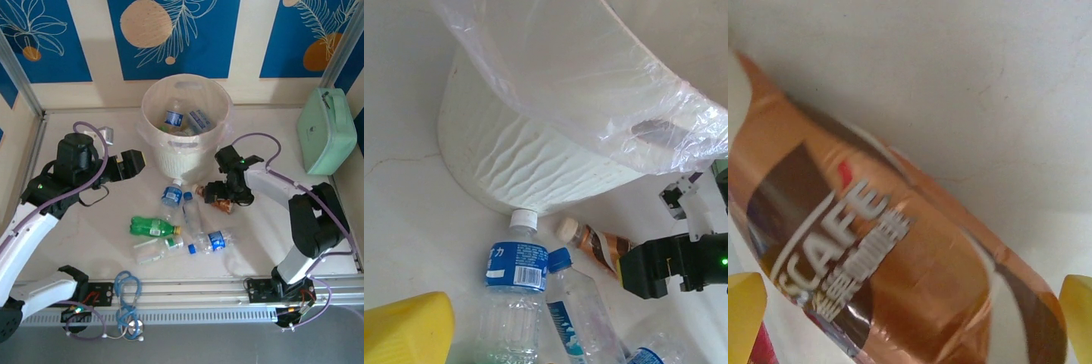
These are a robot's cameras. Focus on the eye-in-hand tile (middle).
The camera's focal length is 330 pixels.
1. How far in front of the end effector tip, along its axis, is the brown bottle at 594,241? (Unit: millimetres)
296 mm
